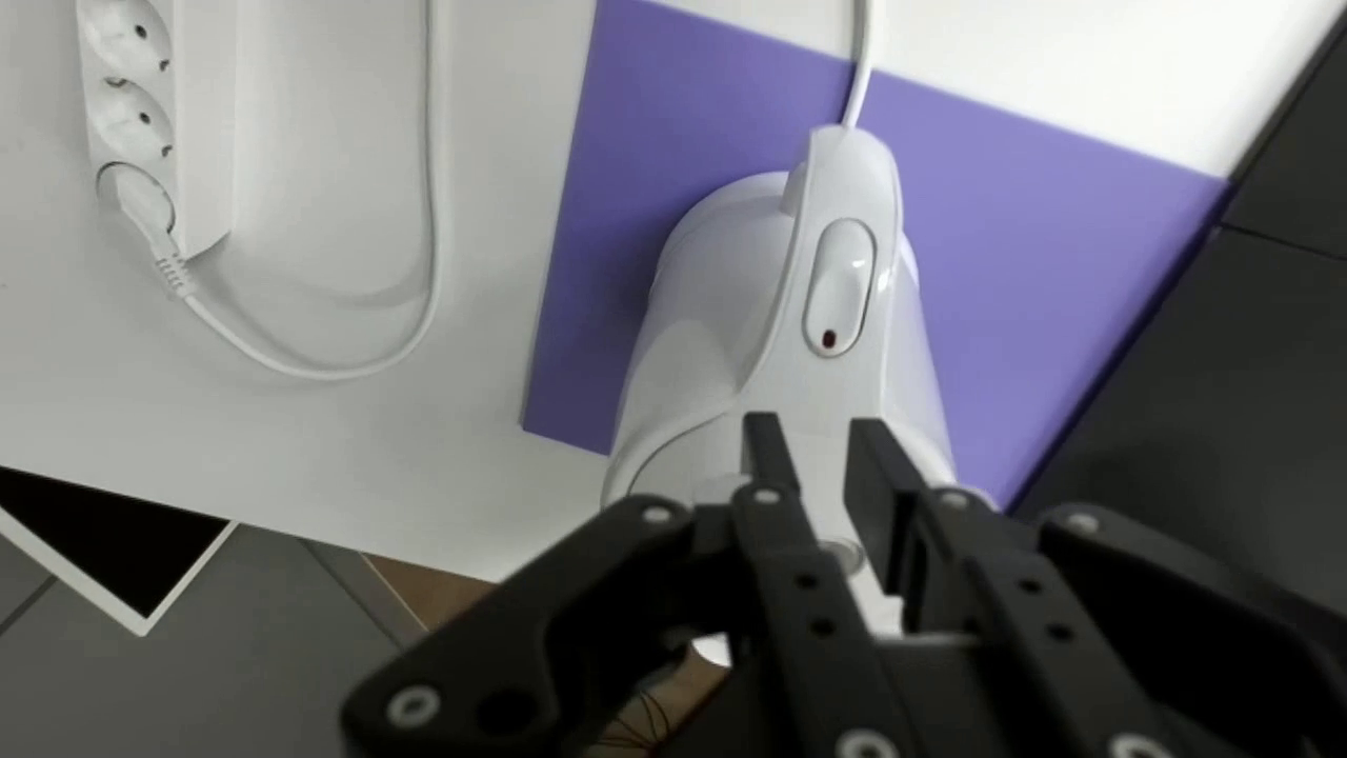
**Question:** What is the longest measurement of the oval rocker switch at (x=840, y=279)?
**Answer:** Roughly 39 millimeters

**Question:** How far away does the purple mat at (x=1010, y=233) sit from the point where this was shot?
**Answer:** Roughly 371 millimeters

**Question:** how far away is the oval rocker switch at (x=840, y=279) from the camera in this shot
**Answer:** Roughly 217 millimeters

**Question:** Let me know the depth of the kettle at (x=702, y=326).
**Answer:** Roughly 274 millimeters

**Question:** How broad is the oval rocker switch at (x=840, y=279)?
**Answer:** Roughly 17 millimeters

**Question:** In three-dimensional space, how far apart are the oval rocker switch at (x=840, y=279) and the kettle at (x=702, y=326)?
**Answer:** Roughly 69 millimeters

